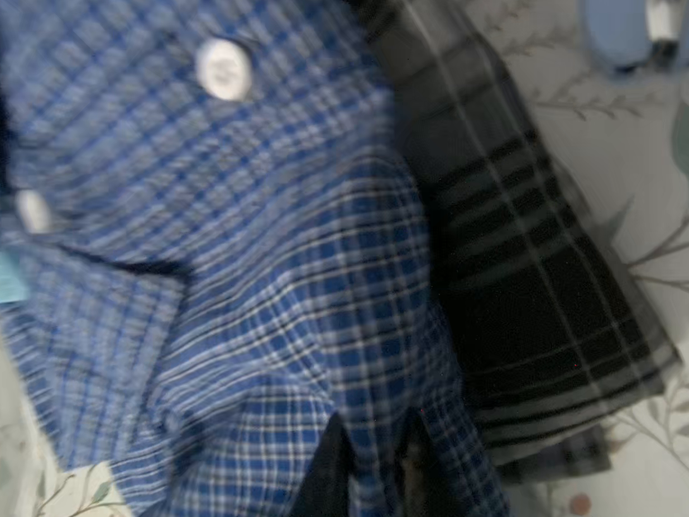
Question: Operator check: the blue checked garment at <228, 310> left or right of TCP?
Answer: left

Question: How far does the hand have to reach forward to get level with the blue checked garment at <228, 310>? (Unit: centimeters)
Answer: 2.5

